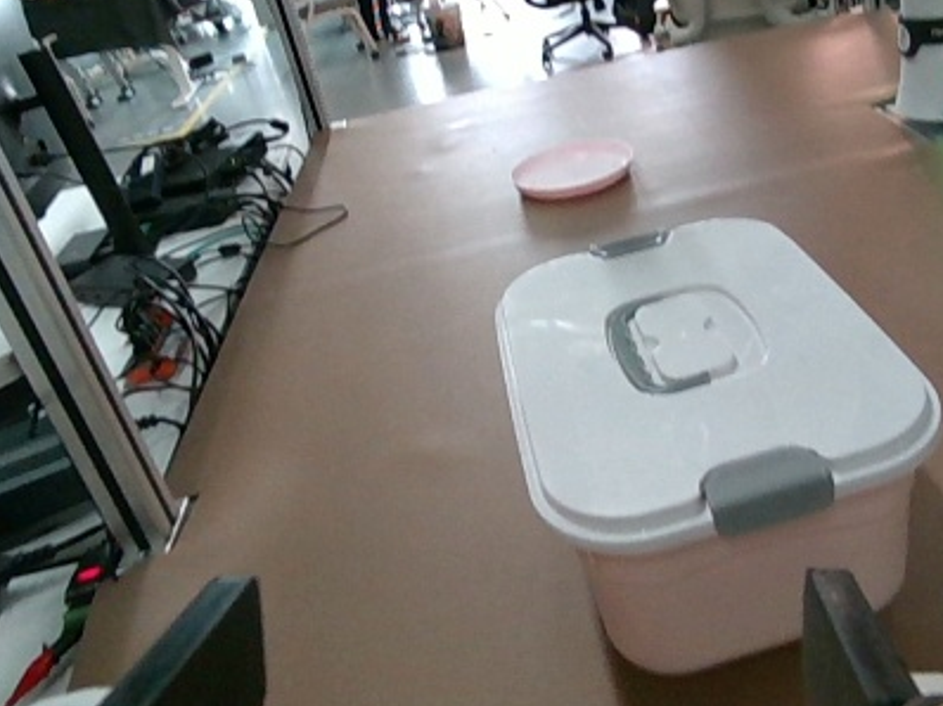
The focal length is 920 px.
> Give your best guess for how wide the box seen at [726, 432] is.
approximately 23.1 centimetres
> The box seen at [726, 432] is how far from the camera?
approximately 51.3 centimetres
